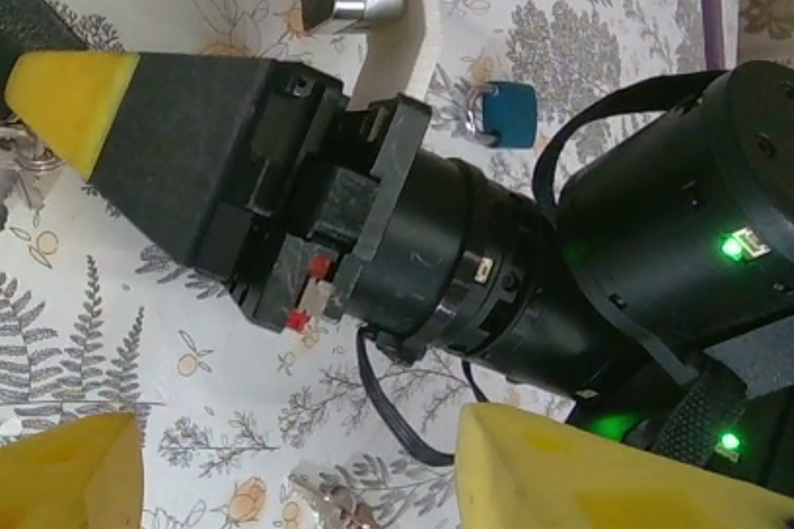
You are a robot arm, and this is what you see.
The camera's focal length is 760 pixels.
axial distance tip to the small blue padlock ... 31.6 centimetres
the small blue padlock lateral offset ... Right by 11.5 centimetres
